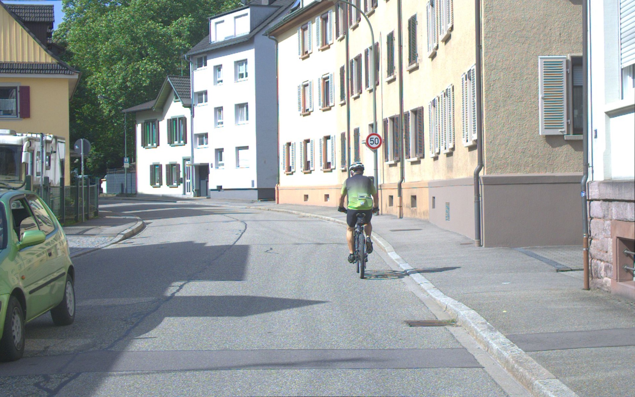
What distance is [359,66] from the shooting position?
47.6 meters

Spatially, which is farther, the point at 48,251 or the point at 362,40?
the point at 362,40

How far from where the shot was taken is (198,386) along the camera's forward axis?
833cm

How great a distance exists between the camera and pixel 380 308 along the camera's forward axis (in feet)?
43.6

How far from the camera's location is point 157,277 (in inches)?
712

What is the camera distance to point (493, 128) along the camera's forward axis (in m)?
22.3

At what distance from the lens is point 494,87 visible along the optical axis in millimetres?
22146

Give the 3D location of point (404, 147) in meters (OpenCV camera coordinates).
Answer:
(3.11, -1.64, 39.51)

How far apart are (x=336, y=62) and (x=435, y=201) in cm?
2005

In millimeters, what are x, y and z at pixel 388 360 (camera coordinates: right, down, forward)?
(611, 1381, 9509)

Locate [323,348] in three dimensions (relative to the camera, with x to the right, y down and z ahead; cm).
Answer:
(7, 137, 1017)

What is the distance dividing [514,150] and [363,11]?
25.2 metres

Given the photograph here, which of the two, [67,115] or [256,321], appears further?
[67,115]

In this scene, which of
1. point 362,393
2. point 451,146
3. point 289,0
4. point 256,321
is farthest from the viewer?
point 289,0

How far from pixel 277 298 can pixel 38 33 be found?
116ft

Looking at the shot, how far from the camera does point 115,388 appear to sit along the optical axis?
8.26 metres

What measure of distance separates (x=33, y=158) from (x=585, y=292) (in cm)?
3020

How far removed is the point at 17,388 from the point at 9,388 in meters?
0.09

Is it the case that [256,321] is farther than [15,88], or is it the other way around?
[15,88]

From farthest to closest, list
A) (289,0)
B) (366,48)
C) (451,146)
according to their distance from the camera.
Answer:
(289,0)
(366,48)
(451,146)

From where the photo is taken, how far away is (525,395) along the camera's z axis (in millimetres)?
8045

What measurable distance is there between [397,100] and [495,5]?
17.6 meters

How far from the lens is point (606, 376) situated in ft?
25.9
